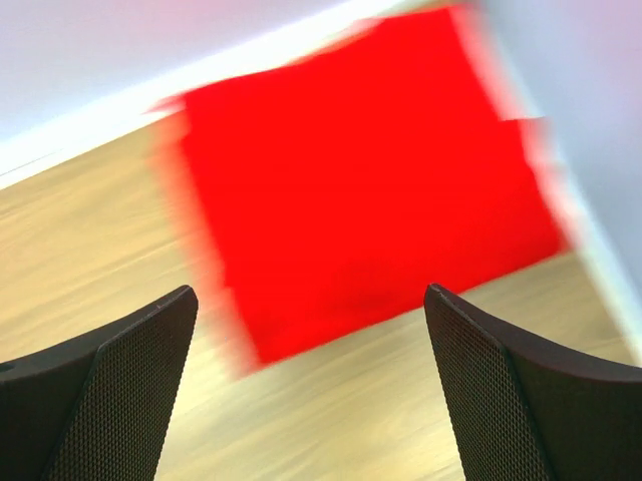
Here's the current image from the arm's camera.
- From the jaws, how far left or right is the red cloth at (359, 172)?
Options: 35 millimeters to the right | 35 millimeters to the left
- 35 millimeters to the right
